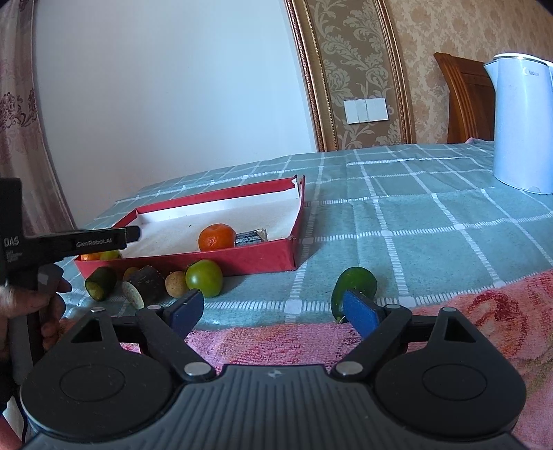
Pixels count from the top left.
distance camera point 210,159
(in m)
0.976 m
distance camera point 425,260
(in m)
0.207 m
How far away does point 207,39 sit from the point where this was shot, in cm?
77.4 cm
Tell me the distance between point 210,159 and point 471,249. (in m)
0.944 m
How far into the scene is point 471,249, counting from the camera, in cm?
19.7 cm
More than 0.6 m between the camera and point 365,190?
no
